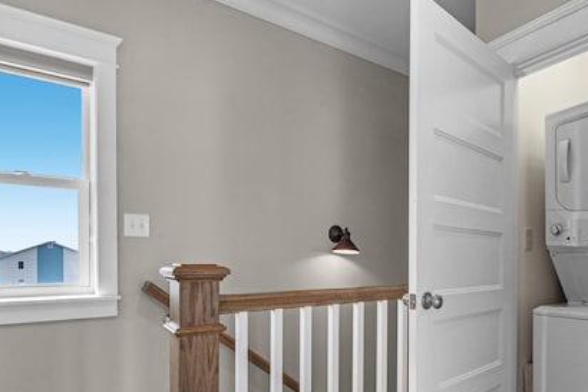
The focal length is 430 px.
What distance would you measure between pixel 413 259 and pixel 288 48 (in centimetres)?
192

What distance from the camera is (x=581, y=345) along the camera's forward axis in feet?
5.57

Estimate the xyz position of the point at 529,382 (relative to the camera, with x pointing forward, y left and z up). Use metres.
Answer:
(2.01, -1.19, -0.93)

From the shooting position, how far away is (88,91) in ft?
7.50

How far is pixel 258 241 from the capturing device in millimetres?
2625

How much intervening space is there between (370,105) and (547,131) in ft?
4.71

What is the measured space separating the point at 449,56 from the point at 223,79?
1395mm

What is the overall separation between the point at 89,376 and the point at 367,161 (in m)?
2.21

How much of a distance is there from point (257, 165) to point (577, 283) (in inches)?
72.5

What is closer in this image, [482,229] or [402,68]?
[482,229]

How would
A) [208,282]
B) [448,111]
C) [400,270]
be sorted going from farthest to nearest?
[400,270]
[448,111]
[208,282]

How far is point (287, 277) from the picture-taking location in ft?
8.90

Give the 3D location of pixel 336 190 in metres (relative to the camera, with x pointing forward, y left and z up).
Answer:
(3.03, -0.31, 0.03)

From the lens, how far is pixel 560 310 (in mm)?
1810

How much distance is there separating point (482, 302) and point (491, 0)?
151cm

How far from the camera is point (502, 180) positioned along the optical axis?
75.0 inches

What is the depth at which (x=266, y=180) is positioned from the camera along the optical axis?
8.84ft

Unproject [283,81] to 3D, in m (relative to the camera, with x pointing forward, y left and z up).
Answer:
(2.85, 0.05, 0.72)

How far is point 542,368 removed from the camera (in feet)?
6.02

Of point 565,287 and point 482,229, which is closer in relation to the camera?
point 482,229

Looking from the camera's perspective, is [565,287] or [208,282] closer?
[208,282]

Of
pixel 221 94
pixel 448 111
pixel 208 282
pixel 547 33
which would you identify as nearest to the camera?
pixel 208 282

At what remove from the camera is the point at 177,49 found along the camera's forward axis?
2.47m
